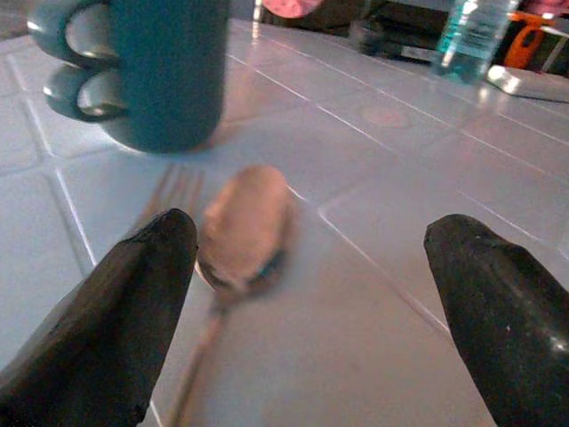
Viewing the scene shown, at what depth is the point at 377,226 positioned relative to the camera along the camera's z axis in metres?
0.194

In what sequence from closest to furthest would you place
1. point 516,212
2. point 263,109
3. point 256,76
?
1. point 516,212
2. point 263,109
3. point 256,76

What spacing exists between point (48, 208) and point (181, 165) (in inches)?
2.79

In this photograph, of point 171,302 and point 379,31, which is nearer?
point 171,302

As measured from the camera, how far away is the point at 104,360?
57 mm

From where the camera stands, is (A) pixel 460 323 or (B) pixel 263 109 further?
(B) pixel 263 109

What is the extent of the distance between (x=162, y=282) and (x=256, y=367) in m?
0.059

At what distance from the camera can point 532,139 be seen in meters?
0.343

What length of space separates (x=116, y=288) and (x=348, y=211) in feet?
0.503

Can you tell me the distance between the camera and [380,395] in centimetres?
11.6

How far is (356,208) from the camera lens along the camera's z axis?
0.204 m

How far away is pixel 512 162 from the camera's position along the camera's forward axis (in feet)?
0.957

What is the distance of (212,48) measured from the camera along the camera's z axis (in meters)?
0.183

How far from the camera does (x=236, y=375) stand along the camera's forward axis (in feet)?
0.377

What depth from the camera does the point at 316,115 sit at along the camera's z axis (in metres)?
0.307

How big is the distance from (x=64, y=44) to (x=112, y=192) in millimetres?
69

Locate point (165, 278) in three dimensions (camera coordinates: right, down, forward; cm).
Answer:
(-2.5, 1.5, 7.6)

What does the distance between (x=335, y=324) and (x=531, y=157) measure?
26.9 centimetres

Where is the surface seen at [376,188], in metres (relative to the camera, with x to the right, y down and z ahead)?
(0.059, -0.012, 0.225)

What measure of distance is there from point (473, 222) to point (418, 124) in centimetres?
26.5

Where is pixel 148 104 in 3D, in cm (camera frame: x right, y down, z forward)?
(-6.9, -5.3, 18.6)

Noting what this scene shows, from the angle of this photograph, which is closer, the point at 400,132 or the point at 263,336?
the point at 263,336

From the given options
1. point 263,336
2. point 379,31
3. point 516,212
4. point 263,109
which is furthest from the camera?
point 379,31
